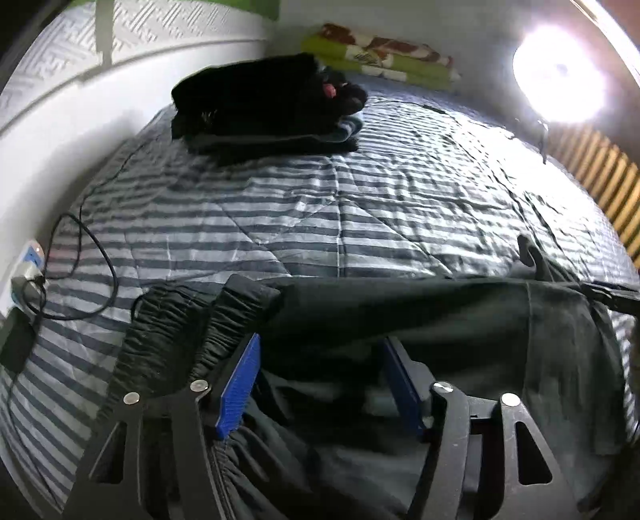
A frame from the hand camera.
Check which of the quilt @ (280, 224) and the pants @ (400, 316) is farther from the camera. Answer in a sentence.
The quilt is farther.

Check which of the ribbed waistband @ (172, 332) and the surface at (249, 342) is farther from the camera. Answer in a sentence.
The ribbed waistband @ (172, 332) is farther.

Check which of the surface at (439, 271) and the surface at (457, 361) is farther from the camera. Answer in a sentence.
The surface at (439, 271) is farther.

Check which of the surface at (283, 133) and the surface at (379, 399) is farther from the camera. Answer in a sentence.
The surface at (283, 133) is farther.

Check which of the surface at (177, 342) and the surface at (374, 189) is farther from the camera. Answer in a sentence.
The surface at (374, 189) is farther.

